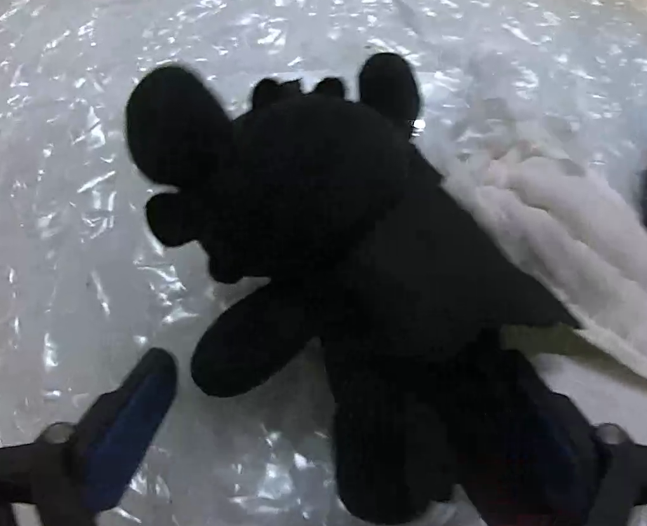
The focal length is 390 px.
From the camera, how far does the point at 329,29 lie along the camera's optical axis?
17.7 cm

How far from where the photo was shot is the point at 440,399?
0.269ft

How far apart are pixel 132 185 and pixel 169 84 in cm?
8.2

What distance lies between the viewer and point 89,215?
14.0 centimetres

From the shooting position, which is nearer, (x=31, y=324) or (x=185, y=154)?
(x=185, y=154)

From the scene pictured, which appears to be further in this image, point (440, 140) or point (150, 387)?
point (440, 140)

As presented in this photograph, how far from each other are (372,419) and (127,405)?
0.055m

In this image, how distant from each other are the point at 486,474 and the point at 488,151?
0.134 meters

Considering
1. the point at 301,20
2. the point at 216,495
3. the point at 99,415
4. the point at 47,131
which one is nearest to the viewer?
the point at 99,415

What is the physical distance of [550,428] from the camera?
62 millimetres

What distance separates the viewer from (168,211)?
94 millimetres

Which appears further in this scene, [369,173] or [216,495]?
[216,495]

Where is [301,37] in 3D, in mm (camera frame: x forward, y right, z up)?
(175, -12, 115)

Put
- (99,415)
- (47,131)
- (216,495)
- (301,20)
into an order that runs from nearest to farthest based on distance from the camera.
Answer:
(99,415), (216,495), (47,131), (301,20)

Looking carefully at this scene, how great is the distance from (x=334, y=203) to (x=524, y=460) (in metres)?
0.068

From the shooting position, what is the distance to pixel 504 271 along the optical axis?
0.292 ft

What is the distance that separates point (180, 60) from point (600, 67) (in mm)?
265

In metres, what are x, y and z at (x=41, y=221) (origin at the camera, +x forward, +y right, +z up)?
(0.137, -0.124, 0.016)

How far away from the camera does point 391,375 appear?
0.081 meters

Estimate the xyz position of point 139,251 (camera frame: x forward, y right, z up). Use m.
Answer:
(0.136, -0.070, 0.003)

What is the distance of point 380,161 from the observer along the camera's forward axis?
8.4 cm

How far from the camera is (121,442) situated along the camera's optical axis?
70mm

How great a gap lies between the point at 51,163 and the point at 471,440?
0.642 feet
